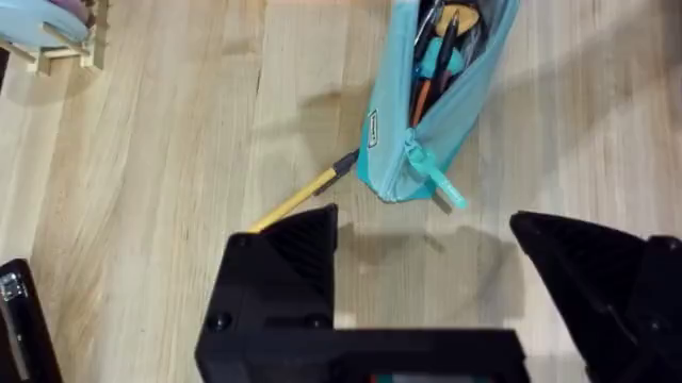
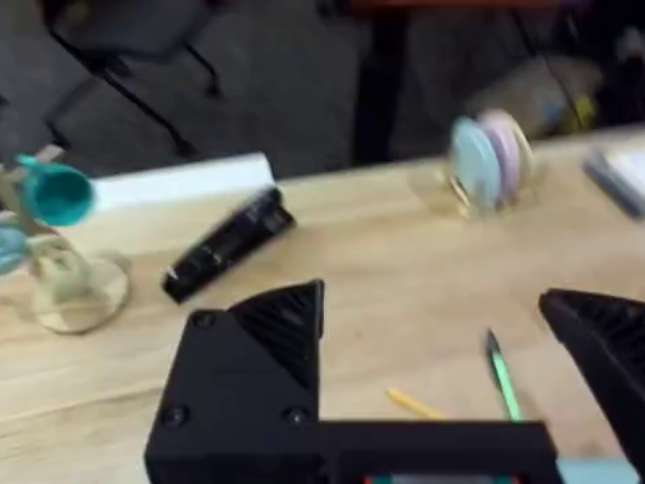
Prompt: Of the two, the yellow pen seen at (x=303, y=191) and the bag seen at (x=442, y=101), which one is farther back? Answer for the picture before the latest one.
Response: the yellow pen

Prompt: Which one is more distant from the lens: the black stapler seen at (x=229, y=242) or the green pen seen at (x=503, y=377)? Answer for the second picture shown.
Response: the black stapler

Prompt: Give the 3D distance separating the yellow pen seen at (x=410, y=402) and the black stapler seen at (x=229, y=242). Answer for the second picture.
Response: approximately 27.5 cm

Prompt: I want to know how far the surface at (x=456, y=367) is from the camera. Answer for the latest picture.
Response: approximately 51.7 cm

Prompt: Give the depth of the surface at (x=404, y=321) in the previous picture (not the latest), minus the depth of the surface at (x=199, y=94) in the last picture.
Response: -185.3 cm

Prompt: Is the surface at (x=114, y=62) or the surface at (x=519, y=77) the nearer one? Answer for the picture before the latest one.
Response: the surface at (x=519, y=77)

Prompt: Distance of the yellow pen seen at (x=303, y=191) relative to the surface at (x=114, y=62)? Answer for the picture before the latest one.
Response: approximately 27.7 cm

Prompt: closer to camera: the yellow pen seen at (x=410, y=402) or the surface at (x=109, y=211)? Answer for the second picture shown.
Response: the yellow pen seen at (x=410, y=402)

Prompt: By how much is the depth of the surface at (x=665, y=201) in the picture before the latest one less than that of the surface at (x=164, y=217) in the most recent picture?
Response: 29.7 cm

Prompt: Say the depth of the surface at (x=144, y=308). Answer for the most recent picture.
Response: approximately 55.7 cm

